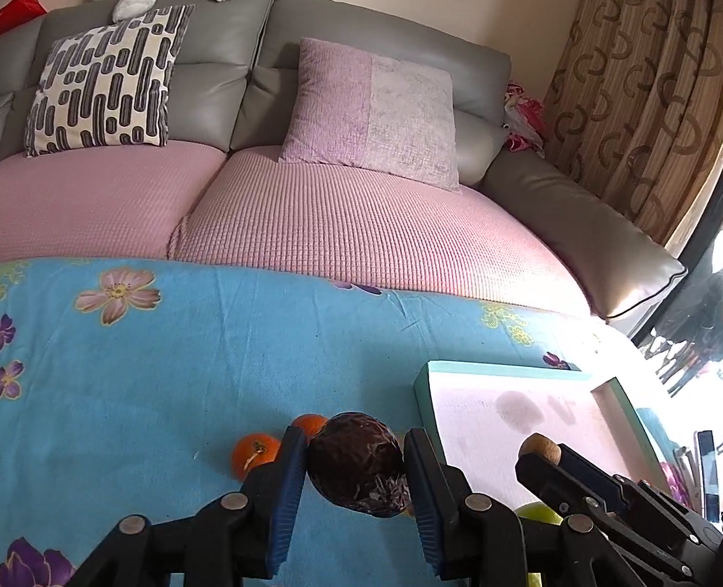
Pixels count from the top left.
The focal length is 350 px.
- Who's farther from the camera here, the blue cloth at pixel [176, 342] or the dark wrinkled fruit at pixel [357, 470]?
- I'd go with the blue cloth.
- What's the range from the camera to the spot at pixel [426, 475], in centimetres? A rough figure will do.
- It's 8 centimetres away.
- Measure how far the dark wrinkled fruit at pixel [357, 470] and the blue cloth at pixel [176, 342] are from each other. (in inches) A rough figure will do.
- Looks like 9 inches.
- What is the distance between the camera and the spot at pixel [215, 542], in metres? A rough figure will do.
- Around 0.05 metres.
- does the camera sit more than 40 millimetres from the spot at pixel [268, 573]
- Yes.
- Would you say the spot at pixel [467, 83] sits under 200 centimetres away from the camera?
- Yes.
